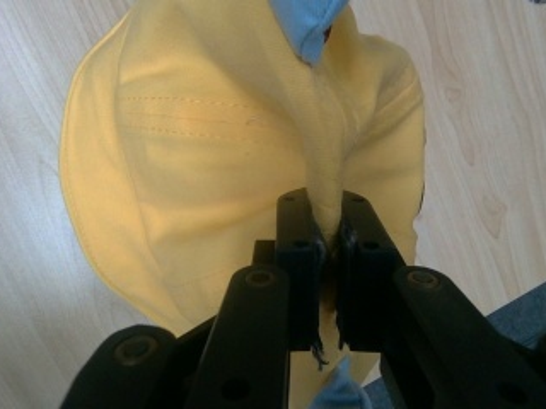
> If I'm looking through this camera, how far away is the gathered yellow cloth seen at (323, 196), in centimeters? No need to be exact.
9 cm
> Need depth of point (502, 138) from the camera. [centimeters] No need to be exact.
30 cm
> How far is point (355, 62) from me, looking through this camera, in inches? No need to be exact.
5 in
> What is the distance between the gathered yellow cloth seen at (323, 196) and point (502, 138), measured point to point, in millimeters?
274 mm
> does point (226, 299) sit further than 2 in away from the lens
yes
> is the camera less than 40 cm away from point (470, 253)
yes
